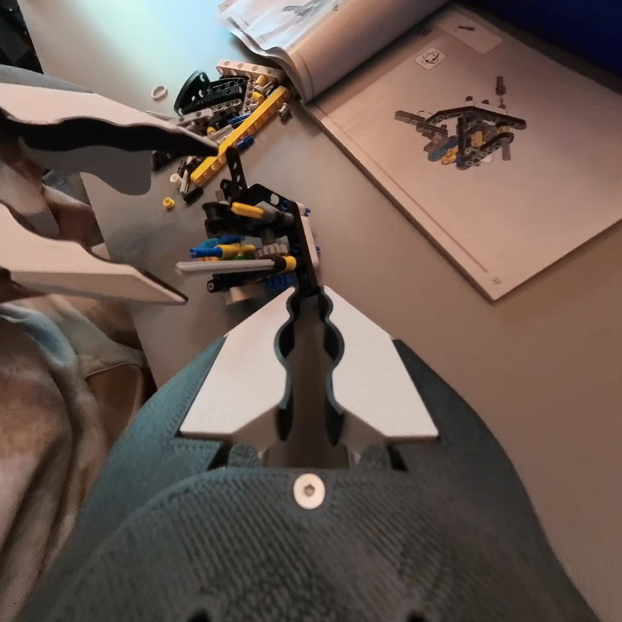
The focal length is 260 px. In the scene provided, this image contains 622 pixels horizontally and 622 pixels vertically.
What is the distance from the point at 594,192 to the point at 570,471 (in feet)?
0.444

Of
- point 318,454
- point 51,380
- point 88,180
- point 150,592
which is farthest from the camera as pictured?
point 88,180

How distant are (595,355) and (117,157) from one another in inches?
10.85

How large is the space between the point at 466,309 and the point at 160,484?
14.5 cm

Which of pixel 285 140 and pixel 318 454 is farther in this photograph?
pixel 285 140

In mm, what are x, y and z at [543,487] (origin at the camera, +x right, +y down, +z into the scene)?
(99, 75, 111)

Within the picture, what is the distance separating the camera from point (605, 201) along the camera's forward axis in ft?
0.431

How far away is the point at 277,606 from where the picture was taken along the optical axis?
3.8 cm

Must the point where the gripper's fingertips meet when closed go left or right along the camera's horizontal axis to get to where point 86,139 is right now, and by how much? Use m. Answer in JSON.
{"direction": "left", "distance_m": 0.123}

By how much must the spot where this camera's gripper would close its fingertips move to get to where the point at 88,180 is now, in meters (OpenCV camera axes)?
(-0.205, -0.106, 0.087)

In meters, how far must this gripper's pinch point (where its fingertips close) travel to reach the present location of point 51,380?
0.198

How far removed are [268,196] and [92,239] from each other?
0.610 ft

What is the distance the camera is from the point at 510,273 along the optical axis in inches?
5.24

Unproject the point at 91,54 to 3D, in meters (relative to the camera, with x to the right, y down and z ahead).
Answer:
(-0.251, -0.294, 0.299)

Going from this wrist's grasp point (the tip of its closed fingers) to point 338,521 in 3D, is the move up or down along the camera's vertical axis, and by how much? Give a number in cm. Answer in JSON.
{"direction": "down", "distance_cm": 5.1}

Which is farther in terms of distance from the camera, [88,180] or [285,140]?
[88,180]

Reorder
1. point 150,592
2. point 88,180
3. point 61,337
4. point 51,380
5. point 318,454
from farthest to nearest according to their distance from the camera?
point 88,180 > point 61,337 > point 51,380 > point 318,454 > point 150,592

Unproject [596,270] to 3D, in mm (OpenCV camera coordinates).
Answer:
(139, -20, 127)

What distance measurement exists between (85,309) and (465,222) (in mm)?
303

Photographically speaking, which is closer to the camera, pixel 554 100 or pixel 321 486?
pixel 321 486

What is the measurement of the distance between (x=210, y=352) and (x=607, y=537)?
16.8 centimetres

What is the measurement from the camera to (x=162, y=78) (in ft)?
0.839

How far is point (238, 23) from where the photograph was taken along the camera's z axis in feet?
0.769

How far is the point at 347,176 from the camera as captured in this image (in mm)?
176

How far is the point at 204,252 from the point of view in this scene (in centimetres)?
13.2

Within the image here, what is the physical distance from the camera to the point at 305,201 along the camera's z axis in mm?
179

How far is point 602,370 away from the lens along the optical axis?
11.6 centimetres
